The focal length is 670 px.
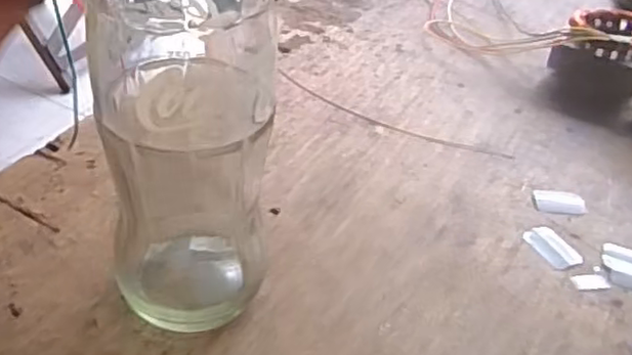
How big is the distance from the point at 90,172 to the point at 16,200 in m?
0.049

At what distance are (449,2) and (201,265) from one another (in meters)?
0.452

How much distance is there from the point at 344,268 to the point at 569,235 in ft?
0.497

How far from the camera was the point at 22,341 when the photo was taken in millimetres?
332

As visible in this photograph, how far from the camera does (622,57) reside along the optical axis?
1.797 ft

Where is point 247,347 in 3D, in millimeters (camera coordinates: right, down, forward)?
(-36, 87, 345)

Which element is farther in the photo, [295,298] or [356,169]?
[356,169]

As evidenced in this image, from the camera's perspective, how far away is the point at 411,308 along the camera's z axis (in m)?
0.375

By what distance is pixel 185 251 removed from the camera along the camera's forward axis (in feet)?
1.215

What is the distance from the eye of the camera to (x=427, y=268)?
0.399 meters

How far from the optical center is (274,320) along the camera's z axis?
359 millimetres

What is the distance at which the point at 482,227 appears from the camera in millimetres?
432

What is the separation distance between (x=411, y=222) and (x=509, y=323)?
0.088 meters

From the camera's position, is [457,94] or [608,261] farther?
[457,94]

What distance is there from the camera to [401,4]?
0.694 m

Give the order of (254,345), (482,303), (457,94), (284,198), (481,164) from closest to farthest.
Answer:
(254,345)
(482,303)
(284,198)
(481,164)
(457,94)

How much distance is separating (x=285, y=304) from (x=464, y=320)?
0.099 m

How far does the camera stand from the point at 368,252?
405 millimetres

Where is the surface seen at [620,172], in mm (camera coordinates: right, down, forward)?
(218, -4, 490)

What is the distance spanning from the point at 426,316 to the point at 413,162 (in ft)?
0.462

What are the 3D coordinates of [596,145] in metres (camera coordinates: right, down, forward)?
(0.212, -0.024, 0.515)

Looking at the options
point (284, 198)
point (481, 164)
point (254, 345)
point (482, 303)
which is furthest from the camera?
point (481, 164)

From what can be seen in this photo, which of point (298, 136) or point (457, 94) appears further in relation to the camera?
point (457, 94)
